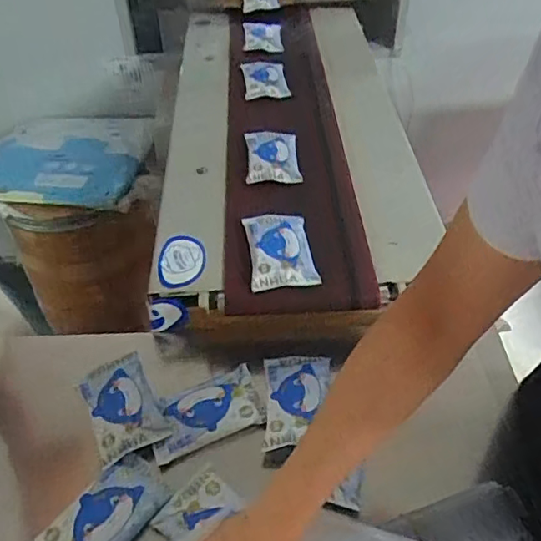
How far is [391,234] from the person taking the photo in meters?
1.472

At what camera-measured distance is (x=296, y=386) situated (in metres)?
0.692

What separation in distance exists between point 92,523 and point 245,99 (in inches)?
31.75

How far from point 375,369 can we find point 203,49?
1097 millimetres

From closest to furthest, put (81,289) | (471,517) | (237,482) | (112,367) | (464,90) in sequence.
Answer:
(471,517) < (237,482) < (112,367) < (81,289) < (464,90)

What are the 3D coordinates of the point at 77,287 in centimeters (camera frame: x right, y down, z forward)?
(-48.1, 4.3, 139.5)

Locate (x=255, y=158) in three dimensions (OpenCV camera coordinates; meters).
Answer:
(-0.024, -0.186, 0.931)

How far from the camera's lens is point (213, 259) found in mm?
905

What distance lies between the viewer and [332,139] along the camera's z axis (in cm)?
113.1

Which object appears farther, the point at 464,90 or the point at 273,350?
the point at 464,90

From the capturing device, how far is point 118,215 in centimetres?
129.4

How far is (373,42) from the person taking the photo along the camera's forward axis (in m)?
1.502

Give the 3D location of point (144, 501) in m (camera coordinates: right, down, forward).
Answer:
(-0.136, 0.248, 0.603)

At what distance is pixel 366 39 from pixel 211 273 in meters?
0.895

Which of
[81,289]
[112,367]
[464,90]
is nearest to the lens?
[112,367]

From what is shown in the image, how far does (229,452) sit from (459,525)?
260 mm

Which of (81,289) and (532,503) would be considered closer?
(532,503)

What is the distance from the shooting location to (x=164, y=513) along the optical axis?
0.598m

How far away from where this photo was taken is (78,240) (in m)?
1.306

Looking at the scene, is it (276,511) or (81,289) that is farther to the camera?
(81,289)

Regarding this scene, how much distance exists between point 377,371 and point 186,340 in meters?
0.421

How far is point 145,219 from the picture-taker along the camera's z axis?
1338 mm

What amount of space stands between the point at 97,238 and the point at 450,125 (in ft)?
3.800
